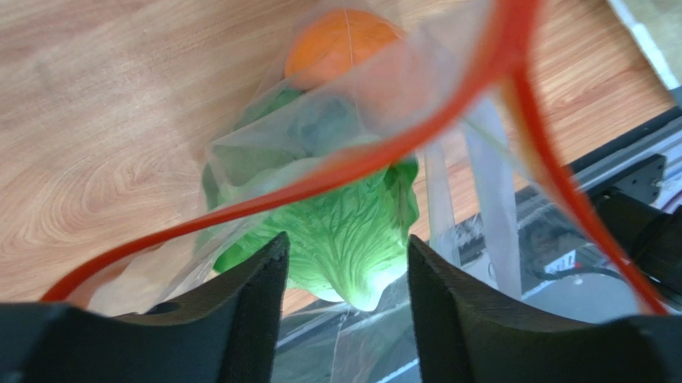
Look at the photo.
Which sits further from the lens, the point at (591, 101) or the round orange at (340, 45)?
point at (591, 101)
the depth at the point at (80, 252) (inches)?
9.6
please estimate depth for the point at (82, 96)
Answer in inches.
8.1
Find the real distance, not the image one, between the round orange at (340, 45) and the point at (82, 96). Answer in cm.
15.1
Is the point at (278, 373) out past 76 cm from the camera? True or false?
false
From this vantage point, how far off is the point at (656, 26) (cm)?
28.7
